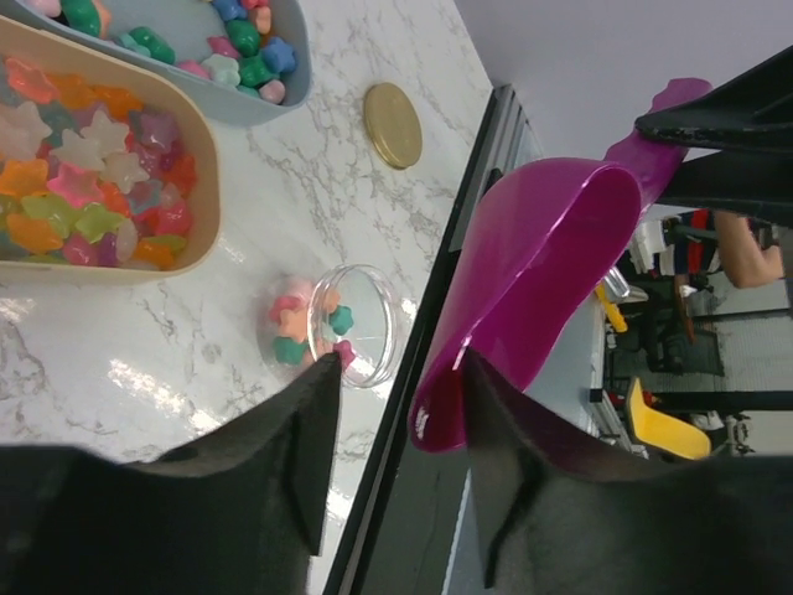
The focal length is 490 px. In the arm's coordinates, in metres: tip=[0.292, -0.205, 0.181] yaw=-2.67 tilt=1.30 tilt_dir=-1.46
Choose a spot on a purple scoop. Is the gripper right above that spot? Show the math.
Purple scoop: pixel (554, 223)
Going straight down, the gripper lands at: (138, 384)
Error right in the image ≈ 0.007 m
Error up in the image ≈ 0.034 m
Image right, in the arm's axes = (cos(yaw), sin(yaw)) = (cos(-2.67), sin(-2.67)) = (-0.891, -0.454)
Image up, in the arm's axes = (-sin(yaw), cos(yaw)) = (0.454, -0.891)
Move = error right × image right + error up × image up = 0.007 × (-0.891, -0.454) + 0.034 × (0.454, -0.891) = (0.009, -0.033) m
Goal = tip + move = (0.292, -0.205) + (0.009, -0.033) = (0.301, -0.238) m
Length of the move = √(0.009² + (-0.033)²) = 0.034 m
Lined up (within 0.02 m)? 0.034 ≥ 0.02, so no
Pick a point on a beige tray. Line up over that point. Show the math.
Beige tray: pixel (40, 48)
Going straight down, the gripper lands at: (138, 384)
Error right in the image ≈ -0.075 m
Error up in the image ≈ 0.139 m
Image right, in the arm's axes = (cos(yaw), sin(yaw)) = (cos(-2.67), sin(-2.67)) = (-0.891, -0.454)
Image up, in the arm's axes = (-sin(yaw), cos(yaw)) = (0.454, -0.891)
Move = error right × image right + error up × image up = -0.075 × (-0.891, -0.454) + 0.139 × (0.454, -0.891) = (0.130, -0.090) m
Goal = tip + move = (0.292, -0.205) + (0.130, -0.090) = (0.422, -0.295) m
Length of the move = √(0.130² + (-0.090)²) = 0.158 m
Already lined up (within 0.02 m)? 0.158 ≥ 0.02, so no
